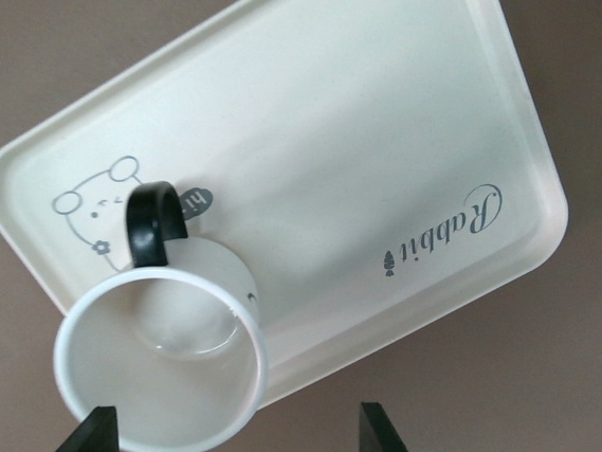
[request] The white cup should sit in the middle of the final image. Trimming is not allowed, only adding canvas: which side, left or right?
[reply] left
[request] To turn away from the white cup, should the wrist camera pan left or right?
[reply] right
